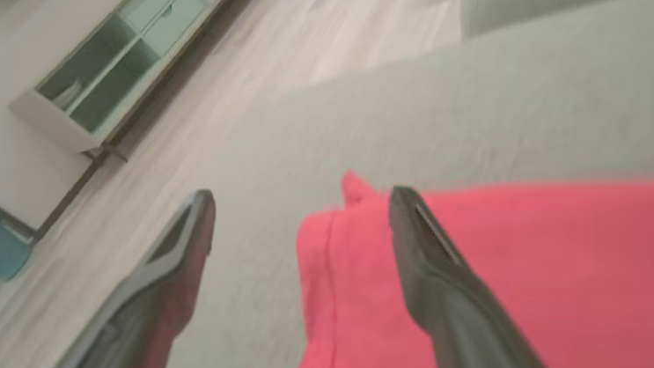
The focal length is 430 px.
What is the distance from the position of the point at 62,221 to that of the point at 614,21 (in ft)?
7.337

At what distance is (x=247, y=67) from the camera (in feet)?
5.806

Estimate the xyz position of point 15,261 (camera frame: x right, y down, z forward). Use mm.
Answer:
(-1371, 342, 1809)

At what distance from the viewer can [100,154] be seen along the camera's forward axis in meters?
2.177

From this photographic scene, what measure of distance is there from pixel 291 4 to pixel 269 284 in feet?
6.343

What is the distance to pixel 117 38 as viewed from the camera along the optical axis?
77.20 inches

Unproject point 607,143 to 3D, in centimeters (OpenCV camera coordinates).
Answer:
(12.0, -1.7, 19.2)

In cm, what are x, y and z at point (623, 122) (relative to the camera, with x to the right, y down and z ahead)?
(12.8, -2.7, 19.4)

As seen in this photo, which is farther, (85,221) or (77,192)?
(77,192)

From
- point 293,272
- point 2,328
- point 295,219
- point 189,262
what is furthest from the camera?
point 2,328

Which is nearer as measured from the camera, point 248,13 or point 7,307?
point 7,307

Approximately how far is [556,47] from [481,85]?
0.046 m

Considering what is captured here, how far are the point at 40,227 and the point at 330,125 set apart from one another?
2153 millimetres

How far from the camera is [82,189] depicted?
6.965 feet

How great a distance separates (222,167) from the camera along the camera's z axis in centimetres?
43.8

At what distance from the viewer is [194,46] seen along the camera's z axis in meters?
2.652

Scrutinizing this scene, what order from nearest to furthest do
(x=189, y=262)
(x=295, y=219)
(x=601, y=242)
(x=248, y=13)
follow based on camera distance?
(x=189, y=262) < (x=601, y=242) < (x=295, y=219) < (x=248, y=13)

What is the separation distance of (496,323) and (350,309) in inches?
4.16

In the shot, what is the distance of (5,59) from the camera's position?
6.153 ft

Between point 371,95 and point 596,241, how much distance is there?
0.762ft

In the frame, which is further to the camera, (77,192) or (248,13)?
(248,13)

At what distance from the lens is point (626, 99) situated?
202 millimetres

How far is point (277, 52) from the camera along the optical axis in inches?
65.68
